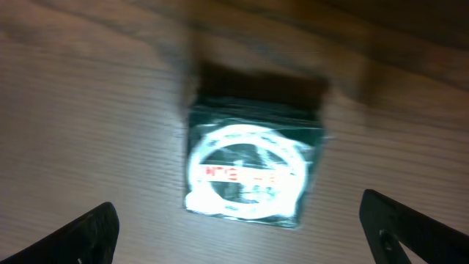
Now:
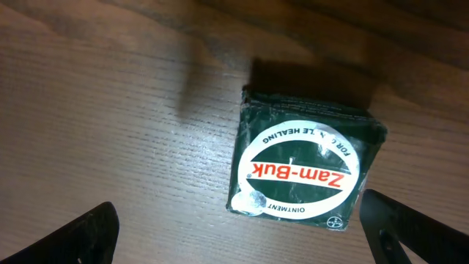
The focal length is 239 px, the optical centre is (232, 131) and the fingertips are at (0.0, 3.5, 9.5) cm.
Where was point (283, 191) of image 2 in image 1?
[234, 191]
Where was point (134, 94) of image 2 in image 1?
[94, 99]
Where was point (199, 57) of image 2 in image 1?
[152, 62]
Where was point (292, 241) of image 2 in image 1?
[254, 239]
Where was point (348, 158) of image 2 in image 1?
[293, 160]
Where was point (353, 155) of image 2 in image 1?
[297, 157]
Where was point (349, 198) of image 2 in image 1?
[298, 198]
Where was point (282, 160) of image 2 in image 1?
[230, 163]
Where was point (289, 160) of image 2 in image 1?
[236, 163]
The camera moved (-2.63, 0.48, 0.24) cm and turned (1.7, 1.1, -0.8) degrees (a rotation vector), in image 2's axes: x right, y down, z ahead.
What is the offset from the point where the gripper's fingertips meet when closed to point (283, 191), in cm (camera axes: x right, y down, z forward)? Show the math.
Same point in image 1: (234, 191)
Lens distortion: small
Corrected for the turn = (234, 191) rotated by (-1.7, -1.1, 0.8) degrees = (229, 199)
Shift in x = 229 - 283 = -54 px
Pixels from centre = 229 - 232 = -3 px
Depth = (focal length × move right - pixels from centre × move ahead) / shift = (239 × (-2.63) - (-3) × 0.24) / (-54) = (-628.57 - (-0.72)) / (-54) = -627.85 / (-54) = 11.6 cm
Right of the camera = (x - centre x) × depth / focal length = (283 - 232) × 11.6 / 239 = 2.5 cm
Down from the camera = (y - centre y) × depth / focal length = (191 - 131) × 11.6 / 239 = 2.9 cm
Offset = (right, down, depth) - fingertips = (2.5, 2.9, 11.6) - (0.0, 3.5, 9.5) = (2.5, -0.6, 2.1) cm
If I closed now, would that point be between the fingertips? no
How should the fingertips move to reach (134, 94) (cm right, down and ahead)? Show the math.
Same point in image 1: (94, 99)
Lens distortion: small
Corrected for the turn = (94, 99) rotated by (-1.7, -1.1, 0.8) degrees = (89, 104)
Shift in x = 89 - 134 = -45 px
Pixels from centre = 89 - 232 = -143 px
Depth = (focal length × move right - pixels from centre × move ahead) / shift = (239 × (-2.63) - (-143) × 0.24) / (-45) = (-628.57 - (-34.32)) / (-45) = -594.25 / (-45) = 13.2 cm
Right of the camera = (x - centre x) × depth / focal length = (134 - 232) × 13.2 / 239 = -5.4 cm
Down from the camera = (y - centre y) × depth / focal length = (94 - 131) × 13.2 / 239 = -2.0 cm
Offset = (right, down, depth) - fingertips = (-5.4, -2.0, 13.2) - (0.0, 3.5, 9.5) = (-5.4, -5.5, 3.7) cm
If I closed now, would that point be between the fingertips? no
